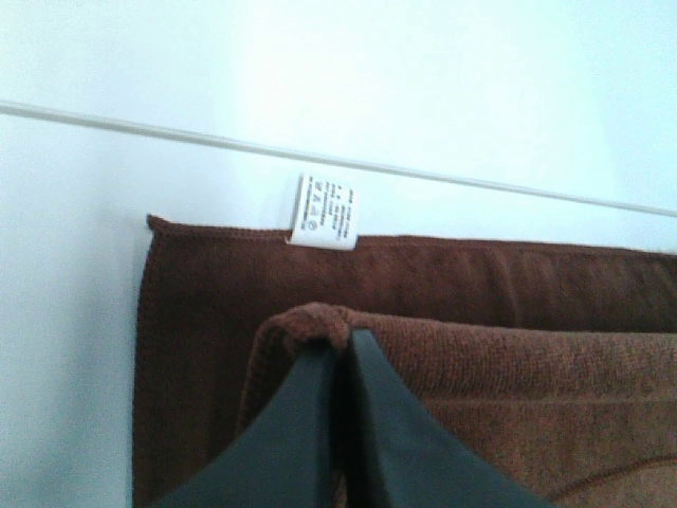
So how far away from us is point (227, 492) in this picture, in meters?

0.061 m

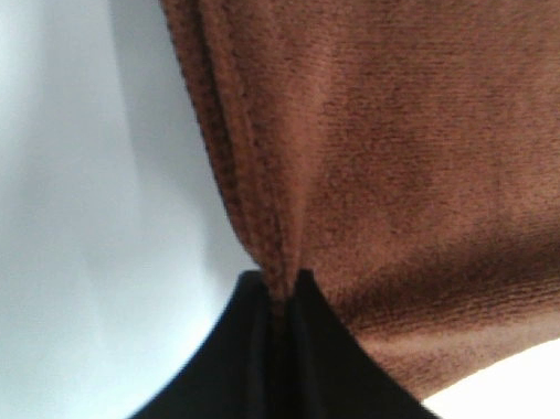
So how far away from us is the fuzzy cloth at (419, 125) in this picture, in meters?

0.147 m

